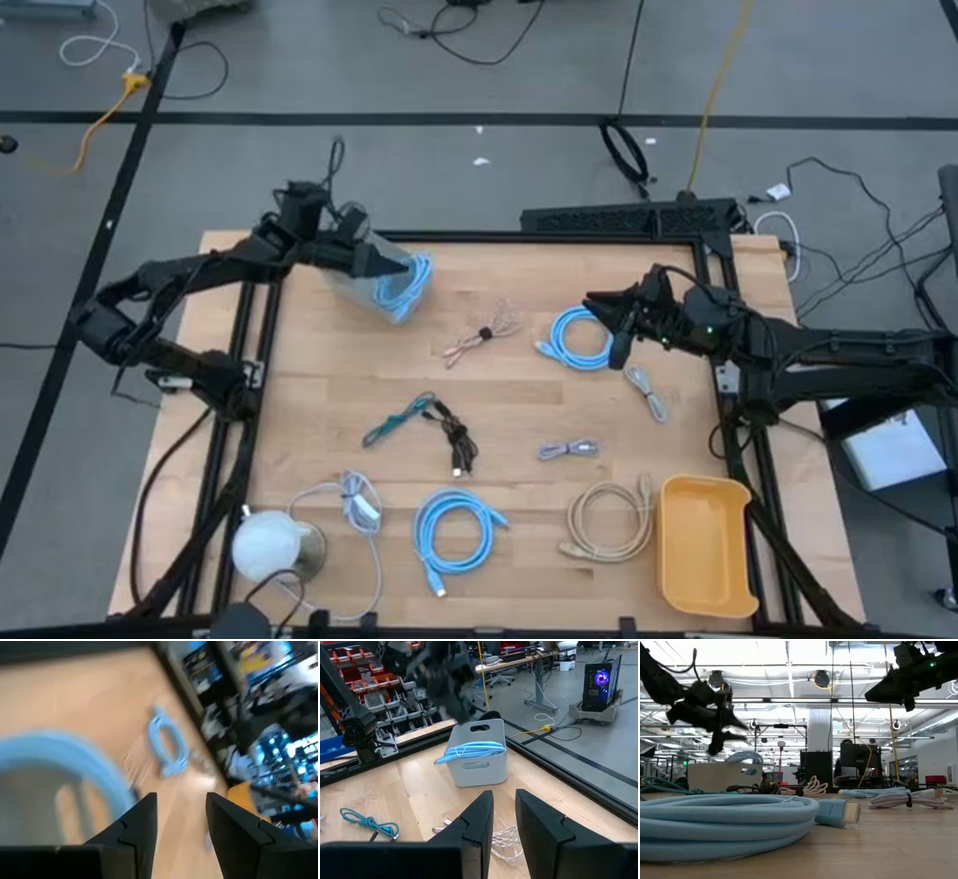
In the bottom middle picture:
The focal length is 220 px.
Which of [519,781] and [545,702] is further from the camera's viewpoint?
[545,702]

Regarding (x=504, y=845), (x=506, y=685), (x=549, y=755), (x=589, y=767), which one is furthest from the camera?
(x=506, y=685)

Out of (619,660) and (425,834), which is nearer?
(425,834)

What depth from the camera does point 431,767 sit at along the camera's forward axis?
59.2 centimetres

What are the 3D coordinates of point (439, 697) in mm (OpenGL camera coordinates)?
(-77, 118, -409)

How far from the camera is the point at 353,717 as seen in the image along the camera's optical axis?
546mm

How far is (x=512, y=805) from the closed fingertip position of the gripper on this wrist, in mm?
322

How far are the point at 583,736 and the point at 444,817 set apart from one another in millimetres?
2254

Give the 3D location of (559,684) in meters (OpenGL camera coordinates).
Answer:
(1.534, 1.433, -3.993)

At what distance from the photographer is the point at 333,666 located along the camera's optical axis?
527 millimetres

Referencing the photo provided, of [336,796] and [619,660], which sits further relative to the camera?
[619,660]

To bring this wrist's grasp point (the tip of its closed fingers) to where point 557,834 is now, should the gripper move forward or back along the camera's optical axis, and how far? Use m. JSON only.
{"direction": "back", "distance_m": 0.048}

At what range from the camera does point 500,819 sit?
39.4cm

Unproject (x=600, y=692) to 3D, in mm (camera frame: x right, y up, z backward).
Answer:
(1326, 730, -2277)

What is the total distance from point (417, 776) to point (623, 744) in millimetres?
2168

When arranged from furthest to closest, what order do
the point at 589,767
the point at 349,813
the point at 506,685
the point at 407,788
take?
the point at 506,685, the point at 589,767, the point at 407,788, the point at 349,813

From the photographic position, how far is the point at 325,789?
23.07 inches

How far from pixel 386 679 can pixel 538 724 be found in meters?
1.820

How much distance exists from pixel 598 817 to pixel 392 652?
0.523 metres

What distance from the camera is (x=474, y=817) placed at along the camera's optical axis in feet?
0.236

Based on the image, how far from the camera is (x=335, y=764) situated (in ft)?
2.233

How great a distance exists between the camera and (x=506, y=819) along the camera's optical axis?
0.390 meters

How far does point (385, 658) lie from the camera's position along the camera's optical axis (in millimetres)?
468

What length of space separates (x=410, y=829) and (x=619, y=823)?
1.213ft

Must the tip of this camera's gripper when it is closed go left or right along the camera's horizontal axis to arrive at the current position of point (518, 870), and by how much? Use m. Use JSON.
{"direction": "right", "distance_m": 0.046}

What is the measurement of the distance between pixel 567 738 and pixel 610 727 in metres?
0.545

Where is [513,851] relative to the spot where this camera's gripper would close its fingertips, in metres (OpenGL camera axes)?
(0.041, -0.125, -0.224)
